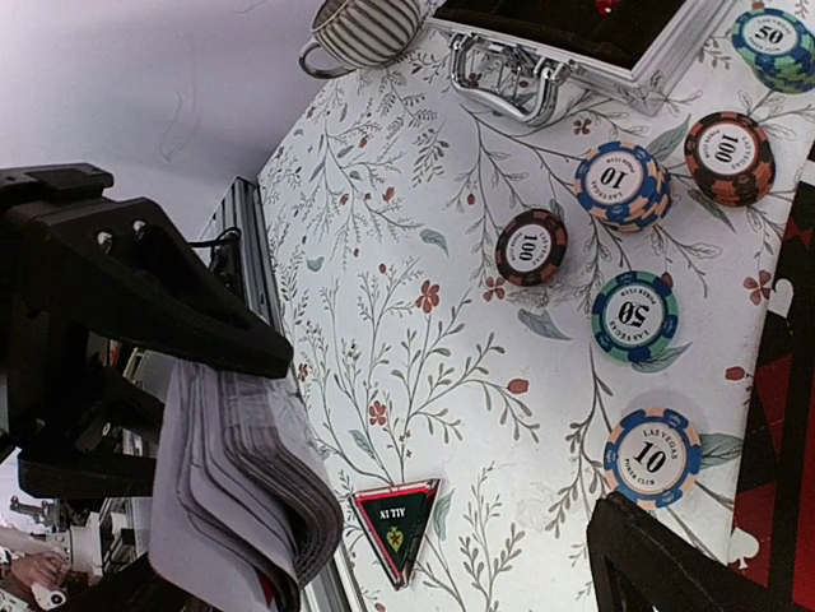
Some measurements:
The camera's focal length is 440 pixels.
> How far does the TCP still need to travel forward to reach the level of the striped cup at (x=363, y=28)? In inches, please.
13.2 in in the pointing direction.
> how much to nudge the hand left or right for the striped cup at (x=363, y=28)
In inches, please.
From here, 1.6 in to the left.
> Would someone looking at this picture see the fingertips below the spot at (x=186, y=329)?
Yes.
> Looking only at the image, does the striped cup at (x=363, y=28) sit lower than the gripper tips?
No.
